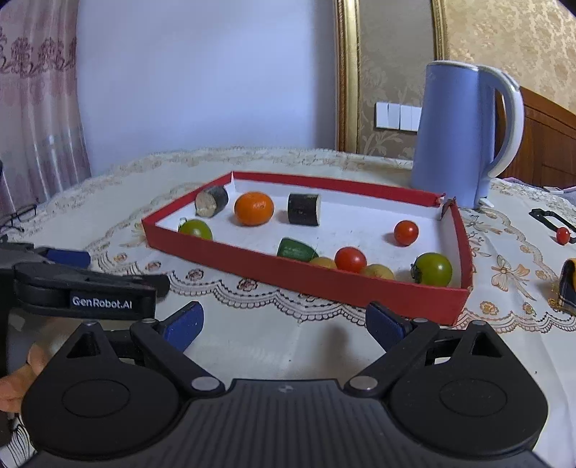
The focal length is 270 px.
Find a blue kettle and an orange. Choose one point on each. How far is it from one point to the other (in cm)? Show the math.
Blue kettle: pixel (457, 136), depth ≈ 31.9 cm
Orange: pixel (253, 208), depth ≈ 29.6 cm
Offset across the image ≈ 31.4 cm
Depth offset = 31.9 − 29.6 = 2.3 cm
Distance = √(offset across the image² + depth offset²) = √(31.4² + 2.3²) = 31.5 cm
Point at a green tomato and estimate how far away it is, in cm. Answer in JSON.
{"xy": [195, 229], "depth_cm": 25.1}
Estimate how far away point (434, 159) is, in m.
0.361
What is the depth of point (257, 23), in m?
0.767
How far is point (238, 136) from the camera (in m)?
0.995
